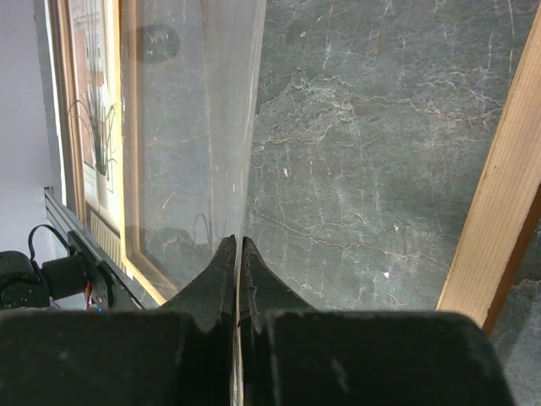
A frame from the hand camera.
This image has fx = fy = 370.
* **more distant: the point at (470, 33) or the point at (95, 83):** point at (95, 83)
* **foreground pick, the point at (330, 146) vs the point at (29, 290):** point at (330, 146)
* **straight-line distance the point at (358, 298) to the point at (430, 120) (centimeters):** 9.4
* **viewer distance to the point at (401, 193) (centimeters):** 16.8
* **the point at (358, 298) range from camera (centimeters):** 19.4
* **the point at (430, 120) distance from viewpoint (centimeters):** 15.3
